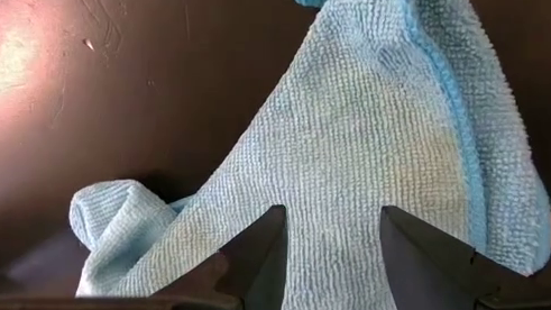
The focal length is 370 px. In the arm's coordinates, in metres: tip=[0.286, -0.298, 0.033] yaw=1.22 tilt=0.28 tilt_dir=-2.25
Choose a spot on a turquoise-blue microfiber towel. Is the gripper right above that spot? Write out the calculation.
Turquoise-blue microfiber towel: pixel (386, 126)
Spot straight below the gripper: (344, 199)
Gap right in the image ≈ 0.013 m
Gap up in the image ≈ 0.026 m
Image right, in the arm's axes = (cos(yaw), sin(yaw)) = (cos(1.22), sin(1.22)) = (0.344, 0.939)
Image up, in the arm's axes = (-sin(yaw), cos(yaw)) = (-0.939, 0.344)
Move = gap right × image right + gap up × image up = 0.013 × (0.344, 0.939) + 0.026 × (-0.939, 0.344) = (-0.020, 0.021) m
Target = tip + move = (0.286, -0.298) + (-0.020, 0.021) = (0.266, -0.277) m
Length of the move = √((-0.020)² + 0.021²) = 0.029 m
Lined up (within 0.02 m)? 0.029 ≥ 0.02, so no
